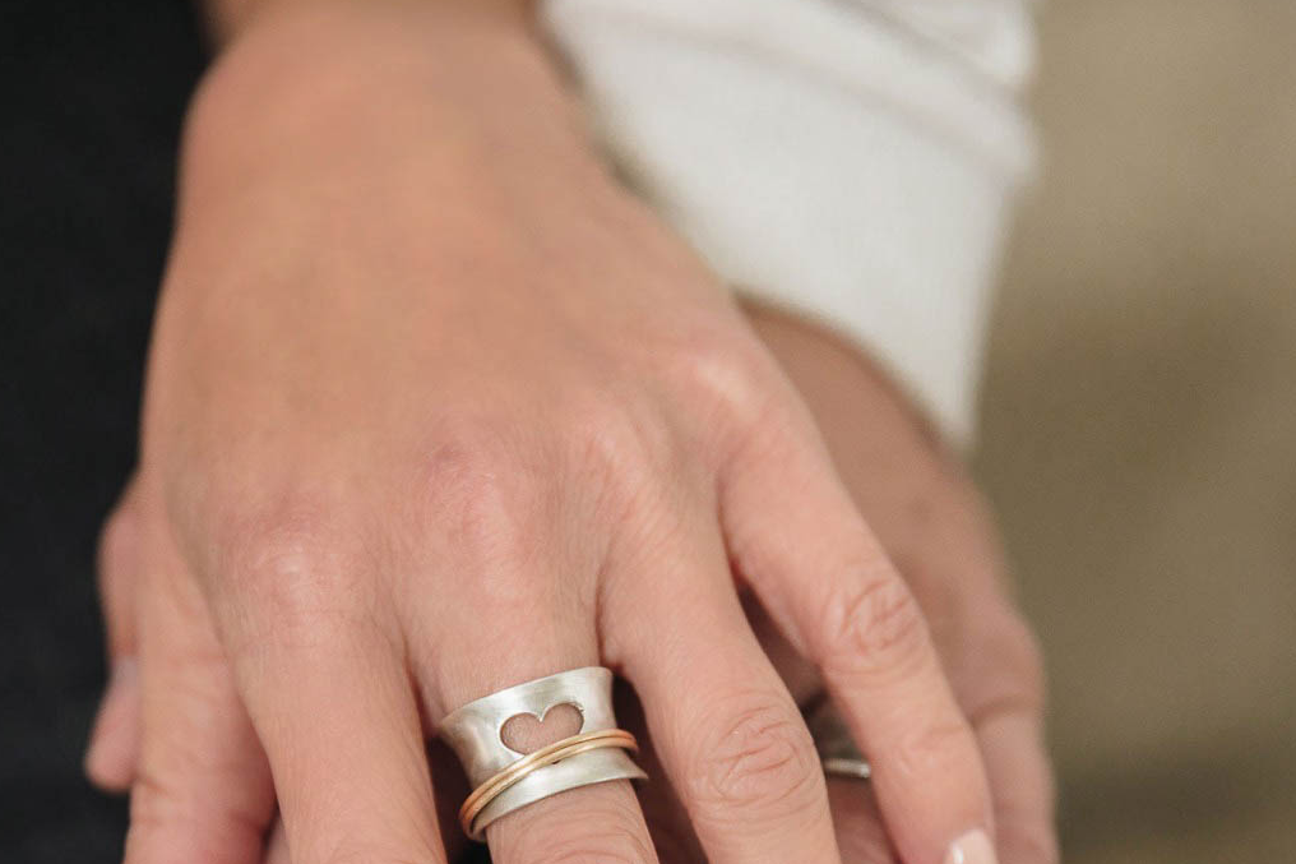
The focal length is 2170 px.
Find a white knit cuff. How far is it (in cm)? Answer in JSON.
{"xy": [806, 155], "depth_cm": 33.8}
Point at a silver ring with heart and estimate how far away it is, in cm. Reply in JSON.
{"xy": [537, 743], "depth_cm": 27.0}
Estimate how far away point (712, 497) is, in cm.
28.9
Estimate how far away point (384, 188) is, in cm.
30.4
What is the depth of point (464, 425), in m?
0.280
